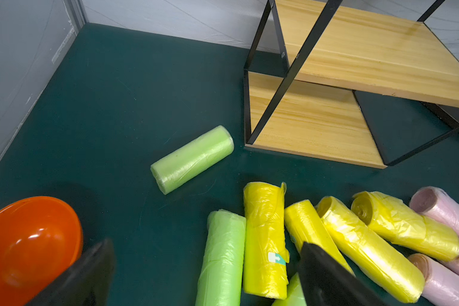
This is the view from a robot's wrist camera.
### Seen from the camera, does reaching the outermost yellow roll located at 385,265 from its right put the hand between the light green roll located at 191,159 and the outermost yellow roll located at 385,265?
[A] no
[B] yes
[A] no

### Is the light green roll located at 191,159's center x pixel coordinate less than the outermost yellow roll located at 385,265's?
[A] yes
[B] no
[A] yes

